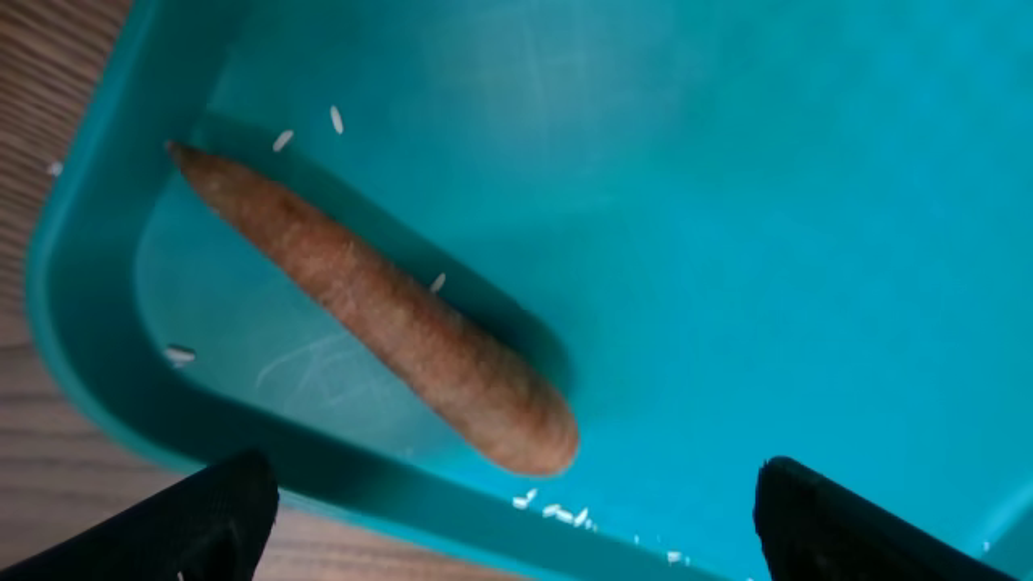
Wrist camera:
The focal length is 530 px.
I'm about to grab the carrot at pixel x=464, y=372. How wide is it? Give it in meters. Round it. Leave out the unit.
0.02
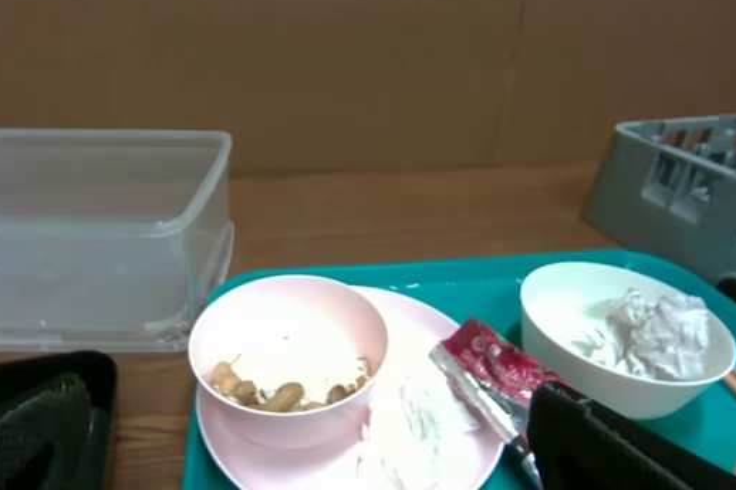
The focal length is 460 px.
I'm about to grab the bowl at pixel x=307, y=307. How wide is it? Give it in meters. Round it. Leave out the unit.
0.12
